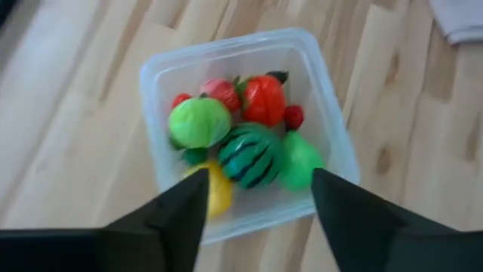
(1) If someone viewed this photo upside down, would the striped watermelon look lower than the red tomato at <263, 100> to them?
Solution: no
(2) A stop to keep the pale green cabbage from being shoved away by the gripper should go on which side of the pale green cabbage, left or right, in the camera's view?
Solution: left
